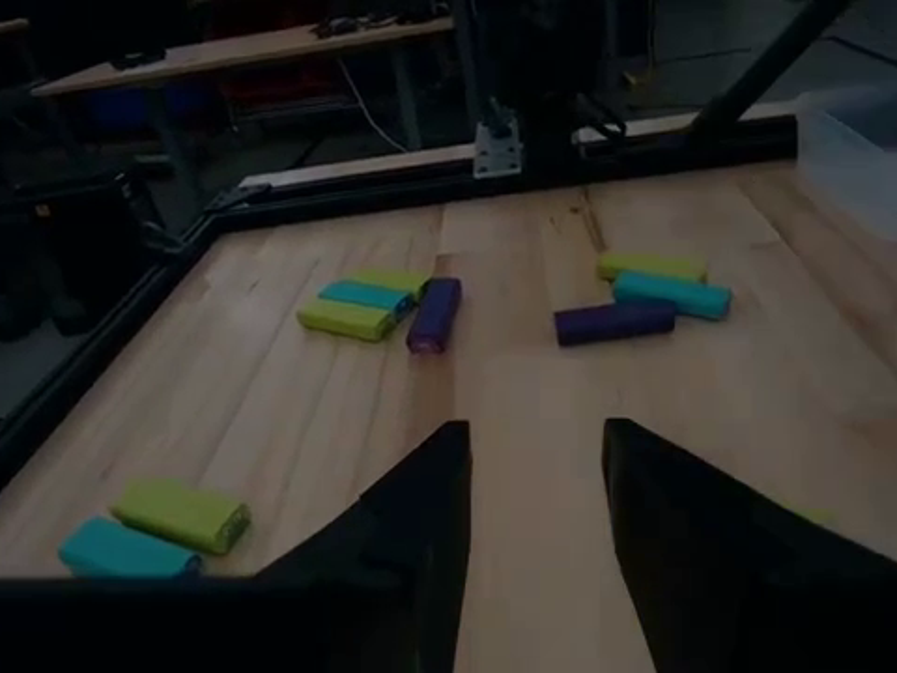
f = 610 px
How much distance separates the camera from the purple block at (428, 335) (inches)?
16.1 in.
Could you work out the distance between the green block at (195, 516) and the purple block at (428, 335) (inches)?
7.0 in.
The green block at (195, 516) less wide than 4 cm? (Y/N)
Y.
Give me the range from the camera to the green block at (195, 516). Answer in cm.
30.3 cm.
